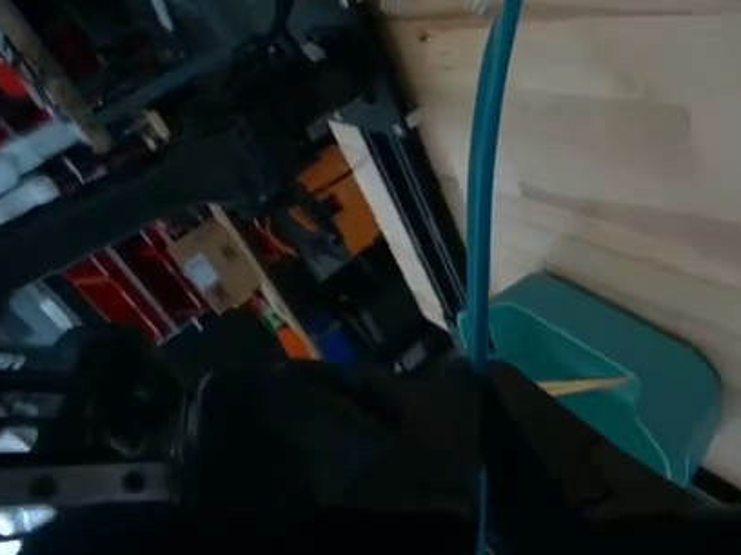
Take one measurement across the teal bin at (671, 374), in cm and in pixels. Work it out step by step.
Physical size ~ 18.3 cm
Opposite edges: (500, 293), (712, 434)
Size in pixels = sqrt((712 - 500)**2 + (434 - 293)**2) = 255 px
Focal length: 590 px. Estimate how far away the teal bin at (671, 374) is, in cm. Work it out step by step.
Distance = focal length * physical size / size in pixels = 590 * 18.3 / 255 = 42.3 cm
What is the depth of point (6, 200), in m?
2.075
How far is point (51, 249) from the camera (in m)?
0.424
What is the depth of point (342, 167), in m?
2.598
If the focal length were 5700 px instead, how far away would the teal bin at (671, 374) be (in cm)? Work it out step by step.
Distance = focal length * physical size / size in pixels = 5700 * 18.3 / 255 = 409.1 cm
